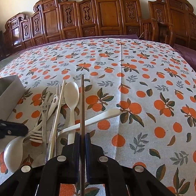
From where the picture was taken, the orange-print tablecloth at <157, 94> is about 0.227 m away.
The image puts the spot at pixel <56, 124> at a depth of 0.174 m.
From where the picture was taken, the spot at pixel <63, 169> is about 0.065 m away.
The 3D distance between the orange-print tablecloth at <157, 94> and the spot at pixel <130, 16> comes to 1.155 m.
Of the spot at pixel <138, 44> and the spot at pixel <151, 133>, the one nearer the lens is the spot at pixel <151, 133>.
